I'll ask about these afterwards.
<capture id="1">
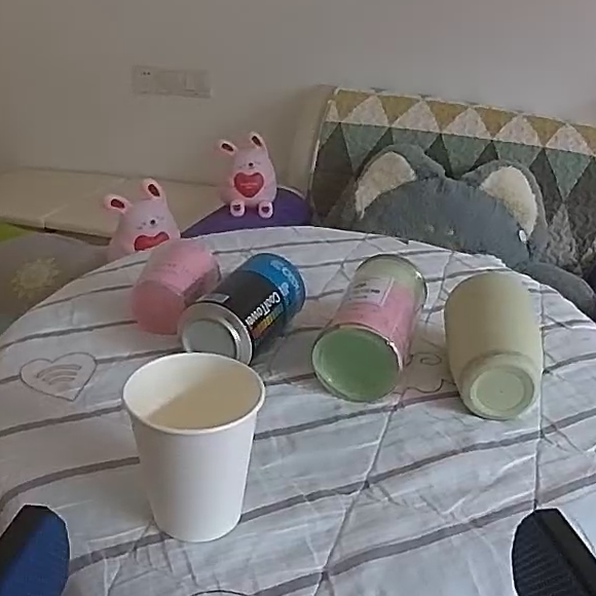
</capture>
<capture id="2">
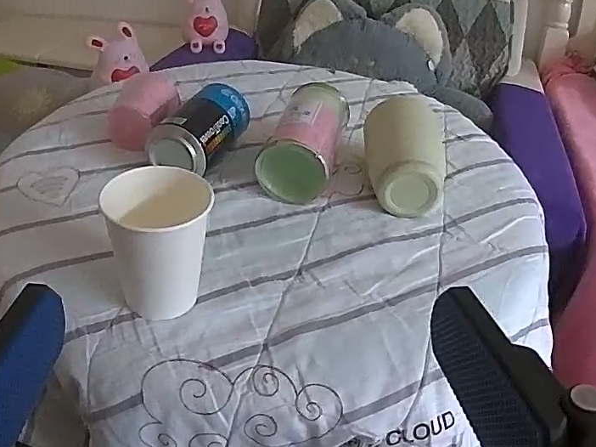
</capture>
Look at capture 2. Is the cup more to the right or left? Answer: left
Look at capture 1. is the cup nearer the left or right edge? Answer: left
